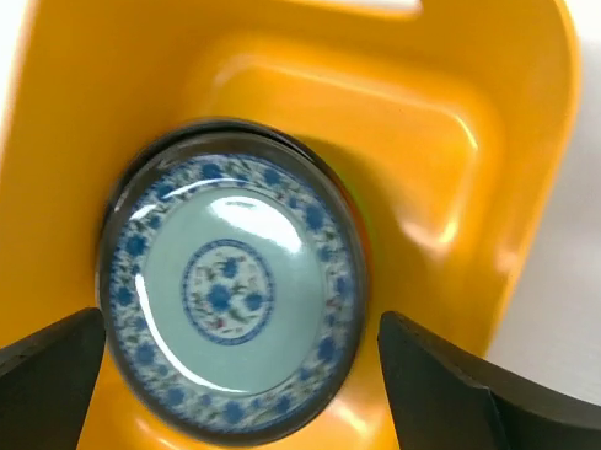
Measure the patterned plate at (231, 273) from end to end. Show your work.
Actual size: about 16.0 cm
Endpoints: (231, 122), (231, 443)
Apparent size = 443 - 122 = 321 px
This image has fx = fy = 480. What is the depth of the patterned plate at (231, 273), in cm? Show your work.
Depth = focal length * actual size / apparent size = 480 * 16.0 / 321 = 23.9 cm
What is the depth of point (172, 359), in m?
0.255
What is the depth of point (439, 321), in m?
0.242
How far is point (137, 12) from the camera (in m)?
0.230
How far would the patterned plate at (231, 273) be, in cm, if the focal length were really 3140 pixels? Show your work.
Depth = focal length * actual size / apparent size = 3140 * 16.0 / 321 = 156.5 cm
